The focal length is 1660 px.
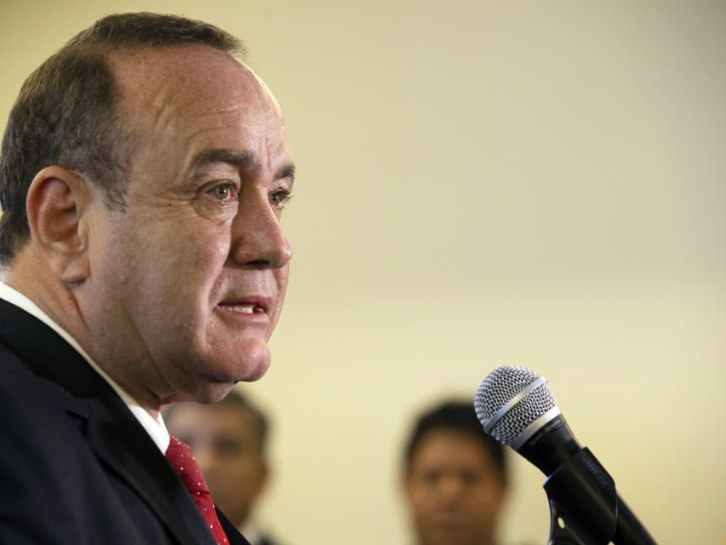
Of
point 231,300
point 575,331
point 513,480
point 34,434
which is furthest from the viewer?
point 575,331

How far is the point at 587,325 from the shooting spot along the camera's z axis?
28.4 ft

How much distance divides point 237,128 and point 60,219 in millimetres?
292

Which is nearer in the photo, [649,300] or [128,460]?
[128,460]

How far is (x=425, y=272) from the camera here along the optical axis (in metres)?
8.99

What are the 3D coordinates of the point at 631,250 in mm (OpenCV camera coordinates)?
(1421, -115, 8806)

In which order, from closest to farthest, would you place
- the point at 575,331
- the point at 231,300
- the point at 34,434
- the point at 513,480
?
the point at 34,434, the point at 231,300, the point at 513,480, the point at 575,331

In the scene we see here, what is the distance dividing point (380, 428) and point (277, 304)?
6.23 metres

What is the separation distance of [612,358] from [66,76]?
21.3 feet

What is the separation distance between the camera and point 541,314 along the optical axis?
346 inches

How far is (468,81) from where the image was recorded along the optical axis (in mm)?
9160

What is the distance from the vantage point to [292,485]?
28.8 ft

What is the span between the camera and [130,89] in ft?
7.89

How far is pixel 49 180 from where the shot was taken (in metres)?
2.39

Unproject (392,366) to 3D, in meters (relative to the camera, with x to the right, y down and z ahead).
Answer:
(0.16, 0.50, 8.90)

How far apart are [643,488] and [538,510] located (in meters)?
0.54

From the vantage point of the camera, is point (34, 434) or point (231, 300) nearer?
point (34, 434)

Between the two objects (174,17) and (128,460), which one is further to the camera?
(174,17)

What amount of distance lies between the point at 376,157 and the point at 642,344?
5.84 ft

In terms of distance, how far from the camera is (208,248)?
92.5 inches

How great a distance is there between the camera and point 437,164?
914cm

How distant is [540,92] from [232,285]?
680 cm

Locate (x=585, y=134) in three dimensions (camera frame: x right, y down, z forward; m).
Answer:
(1.20, -0.74, 8.95)
